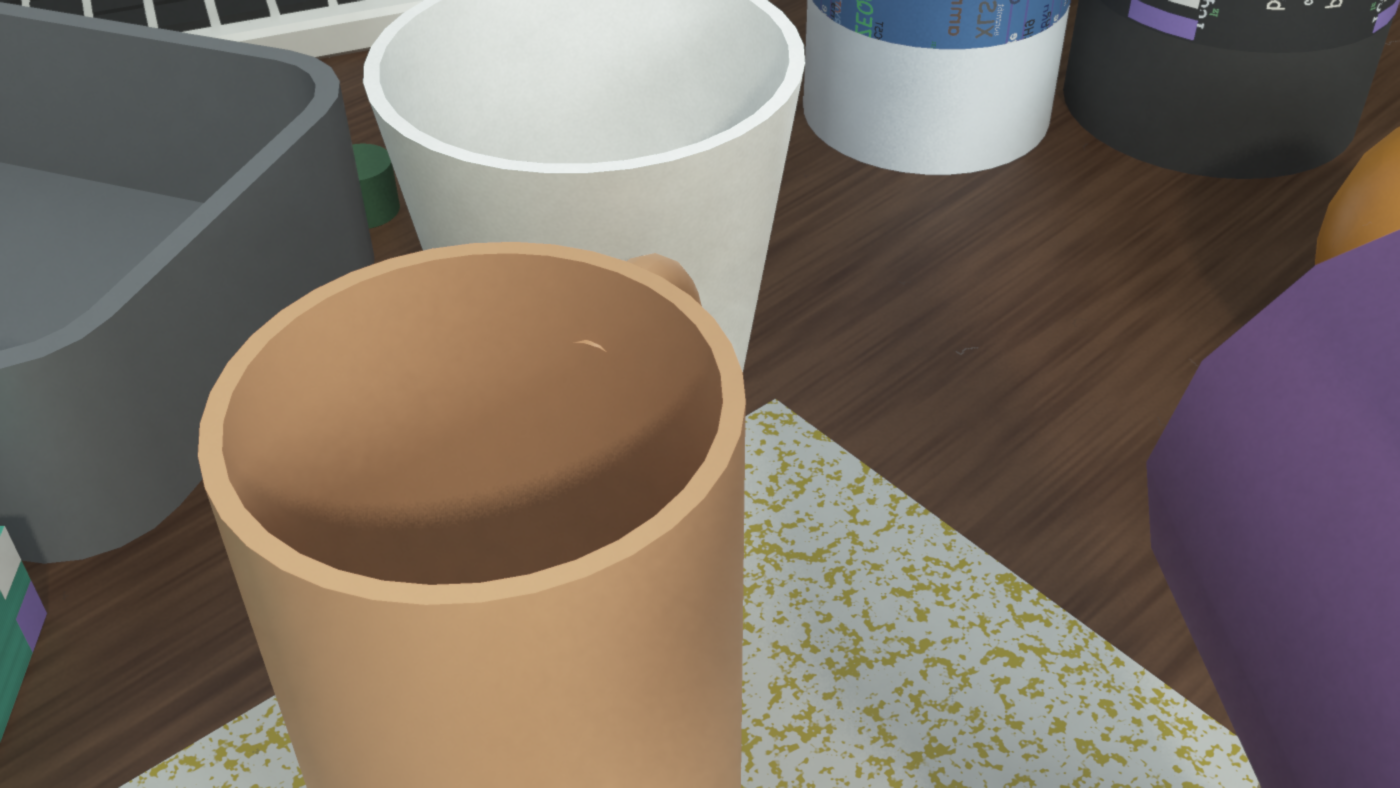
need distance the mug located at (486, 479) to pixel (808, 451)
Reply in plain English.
I'd say 10.2 cm.

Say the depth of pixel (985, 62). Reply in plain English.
Roughly 39.2 cm from the viewpoint.

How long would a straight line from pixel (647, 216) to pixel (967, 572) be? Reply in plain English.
My estimate is 10.3 cm.

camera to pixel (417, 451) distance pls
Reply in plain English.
Somewhere near 23.6 cm.

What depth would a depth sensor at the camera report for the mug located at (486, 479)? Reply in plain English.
I'd estimate 24.6 cm.

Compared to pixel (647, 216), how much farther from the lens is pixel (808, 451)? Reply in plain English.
Roughly 6.6 cm.

